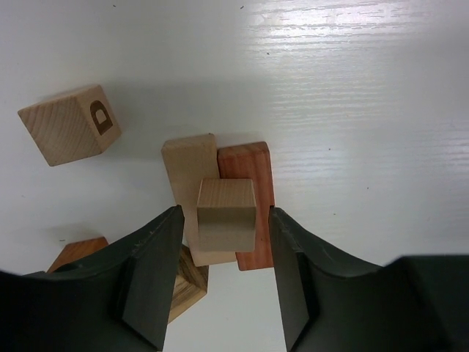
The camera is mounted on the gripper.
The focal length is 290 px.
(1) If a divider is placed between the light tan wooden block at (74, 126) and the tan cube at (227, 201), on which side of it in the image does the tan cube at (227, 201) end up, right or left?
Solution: Right
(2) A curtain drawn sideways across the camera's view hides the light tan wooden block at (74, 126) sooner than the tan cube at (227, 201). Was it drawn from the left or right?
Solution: Left
